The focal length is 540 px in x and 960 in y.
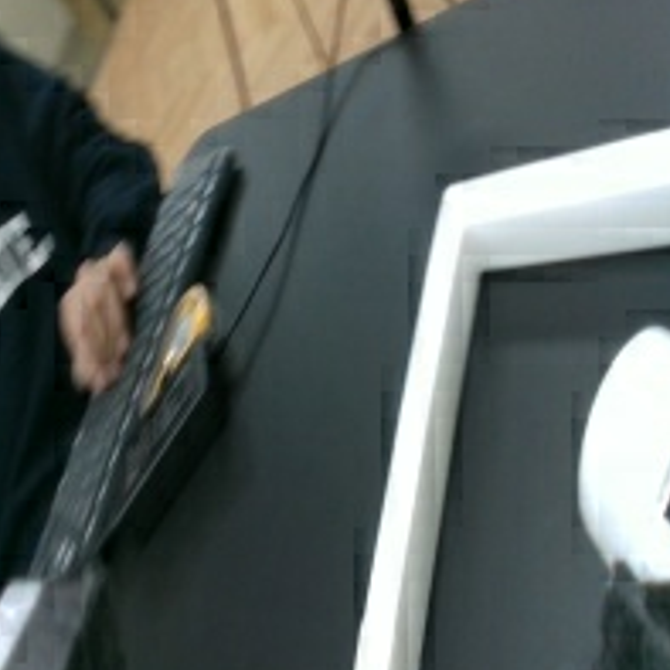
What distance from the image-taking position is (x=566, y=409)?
307 mm

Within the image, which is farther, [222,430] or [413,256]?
[222,430]

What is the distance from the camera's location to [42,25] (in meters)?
4.581

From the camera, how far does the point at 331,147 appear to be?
1.813ft

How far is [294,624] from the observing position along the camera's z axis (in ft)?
1.239

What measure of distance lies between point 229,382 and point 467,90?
0.876ft

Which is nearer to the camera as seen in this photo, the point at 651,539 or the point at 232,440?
the point at 651,539

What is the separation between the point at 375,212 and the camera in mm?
472

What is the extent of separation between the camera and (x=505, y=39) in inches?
17.47

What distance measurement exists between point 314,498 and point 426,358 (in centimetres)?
11.6

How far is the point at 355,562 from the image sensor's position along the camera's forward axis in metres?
0.362

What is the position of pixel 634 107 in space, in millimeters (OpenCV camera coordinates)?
(190, -82, 344)

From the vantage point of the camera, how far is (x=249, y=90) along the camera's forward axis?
9.493ft

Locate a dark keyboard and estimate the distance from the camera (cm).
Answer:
[144,365], 59.8 cm

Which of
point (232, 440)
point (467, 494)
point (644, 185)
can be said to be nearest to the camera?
point (644, 185)

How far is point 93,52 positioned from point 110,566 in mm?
4955

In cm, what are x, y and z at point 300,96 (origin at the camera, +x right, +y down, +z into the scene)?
(-4.0, -15.7, 62.6)

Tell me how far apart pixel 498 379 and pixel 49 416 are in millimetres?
799
